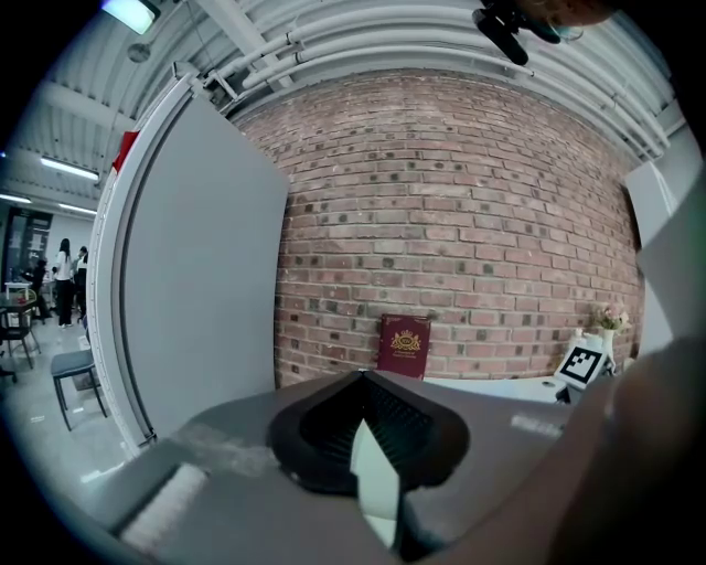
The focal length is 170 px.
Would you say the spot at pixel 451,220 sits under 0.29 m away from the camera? No.
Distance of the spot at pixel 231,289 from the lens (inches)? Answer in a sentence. The camera sees the spot at pixel 231,289 at a depth of 16.4 in.
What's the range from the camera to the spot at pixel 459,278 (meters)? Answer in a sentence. From where the picture was taken, the spot at pixel 459,278 is about 0.517 m away.
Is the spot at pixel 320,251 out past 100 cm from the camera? No.
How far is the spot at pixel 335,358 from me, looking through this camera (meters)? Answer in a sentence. Along the camera's viewing axis, the spot at pixel 335,358 is 0.613 m out.
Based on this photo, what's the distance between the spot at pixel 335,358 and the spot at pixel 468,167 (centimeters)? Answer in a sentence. The direct distance between the spot at pixel 335,358 and the spot at pixel 468,167 works out to 92.9 cm.
